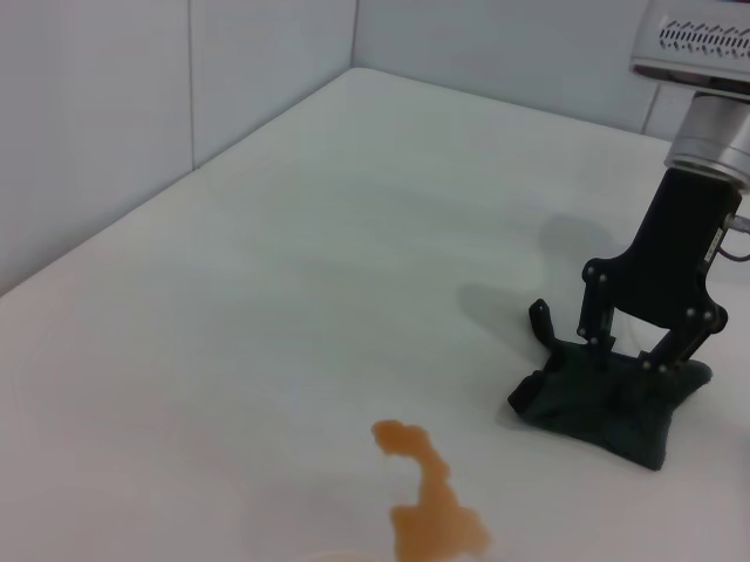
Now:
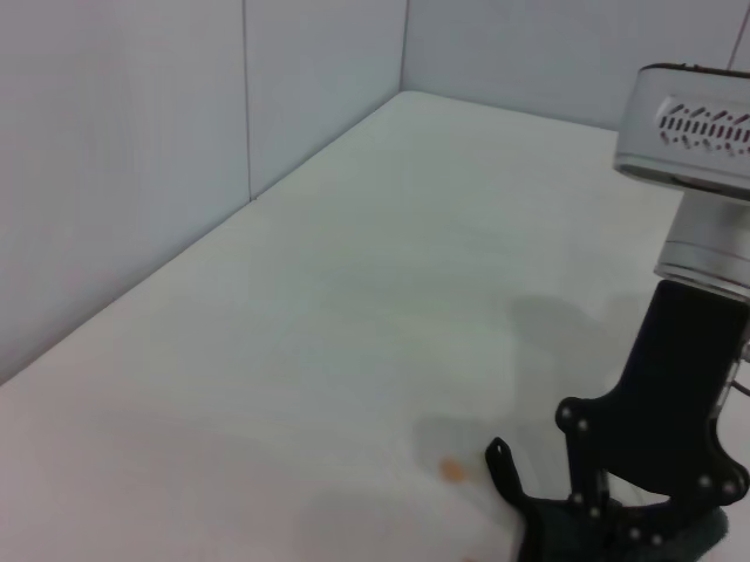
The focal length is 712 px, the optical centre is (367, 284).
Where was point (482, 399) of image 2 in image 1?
[417, 369]
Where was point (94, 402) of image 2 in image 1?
[23, 364]
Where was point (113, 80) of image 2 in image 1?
[49, 36]
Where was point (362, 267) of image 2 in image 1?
[305, 239]
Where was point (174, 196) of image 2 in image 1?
[113, 160]
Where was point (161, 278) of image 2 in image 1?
[98, 243]
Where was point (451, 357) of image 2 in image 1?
[390, 328]
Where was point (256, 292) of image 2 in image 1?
[196, 260]
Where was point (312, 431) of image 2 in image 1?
[247, 396]
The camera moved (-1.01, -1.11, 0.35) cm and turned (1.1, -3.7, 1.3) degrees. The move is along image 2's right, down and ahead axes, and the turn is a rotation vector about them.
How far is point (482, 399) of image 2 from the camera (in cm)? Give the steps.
In image 1: (417, 369)
Lens distortion: small
Corrected for the turn = (417, 369) rotated by (-1.1, 3.7, -1.3) degrees = (466, 382)
Parallax in y = 382 - 399 = -17 px
Pixels from centre = 382 - 284 = 98 px
Depth = (focal length * move down - pixels from centre * move ahead) / parallax = (712 * (-1.11) - 98 * 0.35) / (-17) = (-790.32 - 34.3) / (-17) = -824.62 / (-17) = 48.5 cm
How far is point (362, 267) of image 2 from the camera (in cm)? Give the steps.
In image 1: (305, 239)
Lens distortion: small
Corrected for the turn = (305, 239) rotated by (-1.1, 3.7, -1.3) degrees = (350, 254)
Parallax in y = 254 - 267 = -13 px
Pixels from centre = 254 - 284 = -30 px
Depth = (focal length * move down - pixels from centre * move ahead) / parallax = (712 * (-1.11) - (-30) * 0.35) / (-13) = (-790.32 - (-10.5)) / (-13) = -779.82 / (-13) = 60.0 cm
